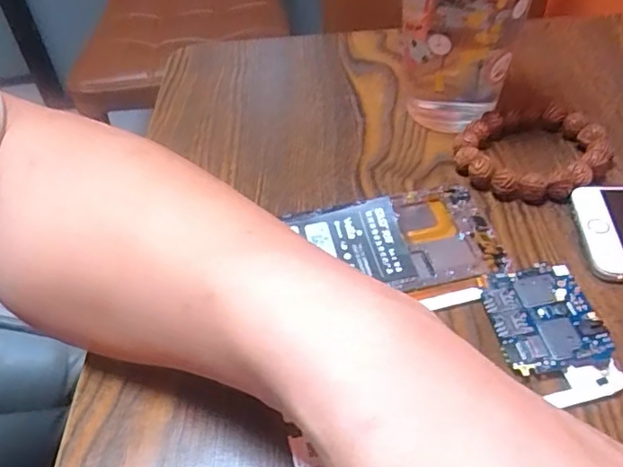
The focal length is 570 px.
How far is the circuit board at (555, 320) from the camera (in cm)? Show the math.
Edge pixels: (521, 269), (563, 373)
Physical size ~ 5.1 cm
Size in the image = sqrt((563 - 521)**2 + (373 - 269)**2) = 112 px
Depth = focal length * physical size / size in the image = 570 * 5.1 / 112 = 26.0 cm
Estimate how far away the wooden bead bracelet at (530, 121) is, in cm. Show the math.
Edge pixels: (454, 164), (612, 148)
Physical size ~ 9.4 cm
Size in the image = sqrt((612 - 454)**2 + (164 - 148)**2) = 159 px
Depth = focal length * physical size / size in the image = 570 * 9.4 / 159 = 33.7 cm
